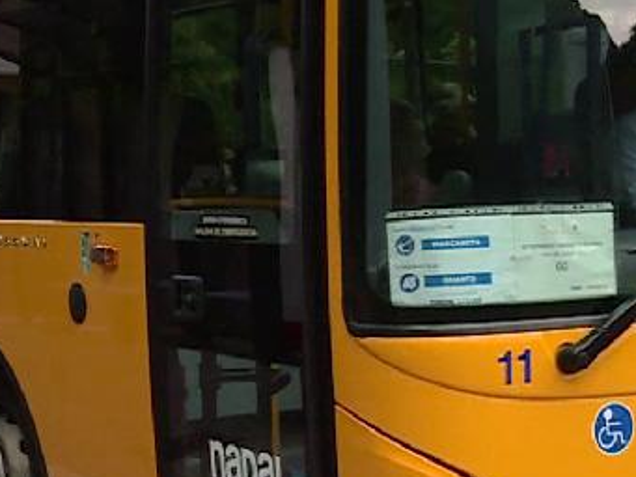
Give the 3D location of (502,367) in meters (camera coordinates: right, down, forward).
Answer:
(0.43, 0.30, 3.99)

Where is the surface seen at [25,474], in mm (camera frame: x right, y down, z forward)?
(-1048, 845, 6160)

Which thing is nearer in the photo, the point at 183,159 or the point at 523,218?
the point at 523,218

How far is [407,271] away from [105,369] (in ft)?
5.35

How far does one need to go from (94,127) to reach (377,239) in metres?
1.70

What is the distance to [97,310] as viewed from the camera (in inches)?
213

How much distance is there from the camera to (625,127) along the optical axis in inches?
163

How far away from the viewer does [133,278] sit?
5.17 metres

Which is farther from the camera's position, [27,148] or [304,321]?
[27,148]

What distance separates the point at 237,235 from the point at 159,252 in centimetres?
45

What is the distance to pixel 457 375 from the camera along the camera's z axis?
3978 millimetres

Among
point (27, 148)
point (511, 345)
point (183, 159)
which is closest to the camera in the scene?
point (511, 345)

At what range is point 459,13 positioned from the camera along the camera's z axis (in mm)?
4054

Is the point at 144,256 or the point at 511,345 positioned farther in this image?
the point at 144,256

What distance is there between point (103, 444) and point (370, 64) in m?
1.90

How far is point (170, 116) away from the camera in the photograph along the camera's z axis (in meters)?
5.02

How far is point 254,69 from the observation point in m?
4.59

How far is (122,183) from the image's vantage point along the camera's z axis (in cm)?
527

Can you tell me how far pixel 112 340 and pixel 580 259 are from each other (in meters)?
1.78

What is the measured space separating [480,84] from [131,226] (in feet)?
5.00

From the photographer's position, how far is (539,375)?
403 cm

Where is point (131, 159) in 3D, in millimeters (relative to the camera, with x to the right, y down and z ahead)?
(-570, -243, 5225)

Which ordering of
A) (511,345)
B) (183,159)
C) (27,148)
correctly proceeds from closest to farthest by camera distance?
1. (511,345)
2. (183,159)
3. (27,148)
